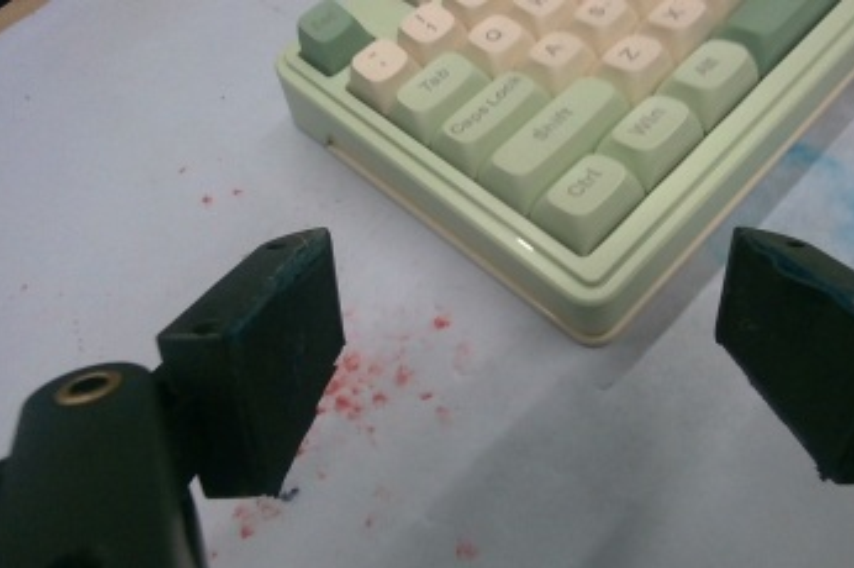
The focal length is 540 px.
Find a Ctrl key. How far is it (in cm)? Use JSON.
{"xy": [596, 193], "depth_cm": 12.2}
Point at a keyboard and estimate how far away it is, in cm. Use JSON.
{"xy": [571, 127], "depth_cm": 13.3}
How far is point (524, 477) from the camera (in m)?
0.124
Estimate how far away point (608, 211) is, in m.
0.123
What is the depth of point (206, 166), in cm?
20.3
